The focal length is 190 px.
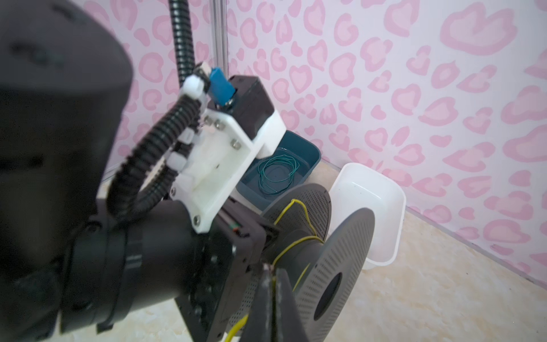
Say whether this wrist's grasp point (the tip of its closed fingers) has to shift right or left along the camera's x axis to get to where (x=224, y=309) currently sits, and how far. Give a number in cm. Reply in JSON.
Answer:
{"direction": "left", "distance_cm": 2.5}

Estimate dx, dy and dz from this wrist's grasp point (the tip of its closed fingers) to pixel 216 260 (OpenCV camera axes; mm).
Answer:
(-29, -5, 11)

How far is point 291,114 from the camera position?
63.5 centimetres

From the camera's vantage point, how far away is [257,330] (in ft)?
0.199

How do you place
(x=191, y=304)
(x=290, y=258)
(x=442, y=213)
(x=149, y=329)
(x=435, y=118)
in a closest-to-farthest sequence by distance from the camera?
1. (x=191, y=304)
2. (x=290, y=258)
3. (x=149, y=329)
4. (x=435, y=118)
5. (x=442, y=213)

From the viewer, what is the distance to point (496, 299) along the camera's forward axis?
40.7 cm

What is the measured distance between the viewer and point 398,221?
1.400ft

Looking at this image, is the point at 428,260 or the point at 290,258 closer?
the point at 290,258

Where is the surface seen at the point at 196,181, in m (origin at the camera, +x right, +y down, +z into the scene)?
(-0.050, 0.006, 0.127)

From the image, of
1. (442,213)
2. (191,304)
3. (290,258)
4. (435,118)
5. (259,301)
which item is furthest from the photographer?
(442,213)

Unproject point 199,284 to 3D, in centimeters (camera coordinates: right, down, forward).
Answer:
(-4.3, 6.2, 11.3)

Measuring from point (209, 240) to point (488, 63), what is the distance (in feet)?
1.746

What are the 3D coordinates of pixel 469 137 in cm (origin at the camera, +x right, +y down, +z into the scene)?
(42.1, -7.0, 40.7)

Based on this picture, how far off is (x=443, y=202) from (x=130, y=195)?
0.663 meters

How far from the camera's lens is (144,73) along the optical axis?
1.668 feet

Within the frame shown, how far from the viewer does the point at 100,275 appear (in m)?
0.080

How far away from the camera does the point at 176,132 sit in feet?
0.286

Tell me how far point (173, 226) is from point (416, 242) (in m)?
0.563

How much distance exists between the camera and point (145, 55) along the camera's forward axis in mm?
490

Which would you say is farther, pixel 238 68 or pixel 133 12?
pixel 238 68

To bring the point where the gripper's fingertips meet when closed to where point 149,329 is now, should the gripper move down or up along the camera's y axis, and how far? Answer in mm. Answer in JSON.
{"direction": "down", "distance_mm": 185}

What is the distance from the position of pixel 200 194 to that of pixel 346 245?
0.135 m

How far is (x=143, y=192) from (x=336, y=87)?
20.68 inches

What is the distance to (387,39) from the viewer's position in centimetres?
40.5

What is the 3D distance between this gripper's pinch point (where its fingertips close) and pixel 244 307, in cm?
15.2

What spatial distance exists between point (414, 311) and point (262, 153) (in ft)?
1.493

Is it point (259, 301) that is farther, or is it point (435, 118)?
point (435, 118)
